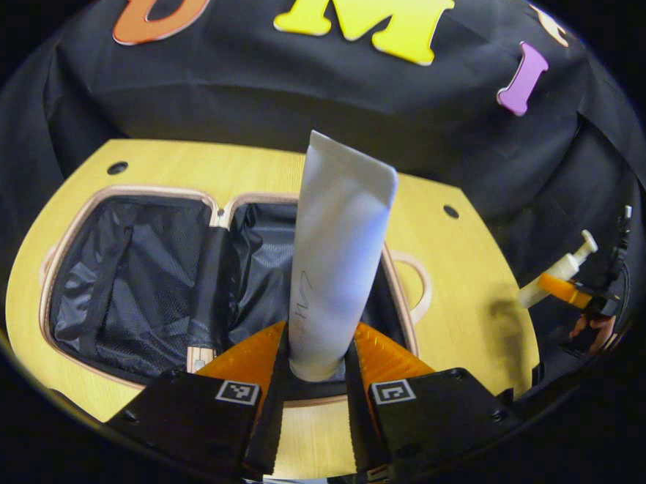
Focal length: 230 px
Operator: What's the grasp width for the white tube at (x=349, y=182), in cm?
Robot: 3.2 centimeters
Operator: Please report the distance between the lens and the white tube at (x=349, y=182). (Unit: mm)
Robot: 68 millimeters
